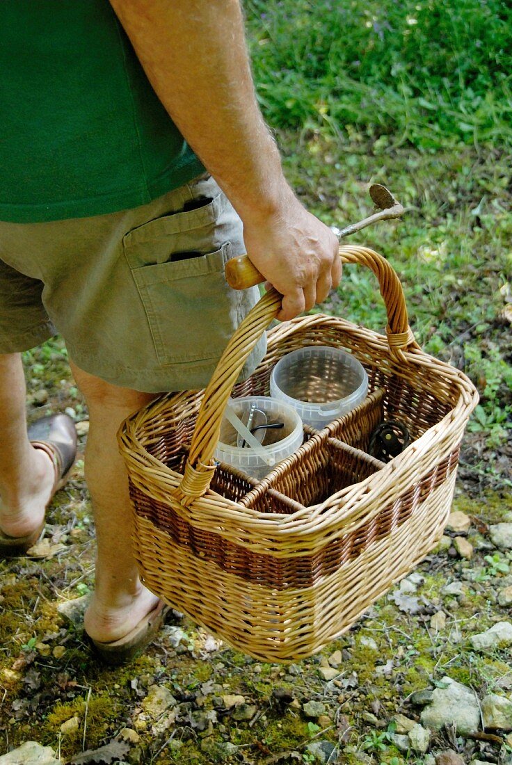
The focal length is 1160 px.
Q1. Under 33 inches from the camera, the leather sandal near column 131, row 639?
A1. Nope.

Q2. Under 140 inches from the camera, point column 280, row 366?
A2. Yep.

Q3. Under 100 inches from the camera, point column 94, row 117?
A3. Yep.

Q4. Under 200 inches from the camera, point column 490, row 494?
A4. Yep.

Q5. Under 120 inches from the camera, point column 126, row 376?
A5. Yep.

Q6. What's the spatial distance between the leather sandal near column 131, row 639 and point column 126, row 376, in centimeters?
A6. 44.9 centimeters.

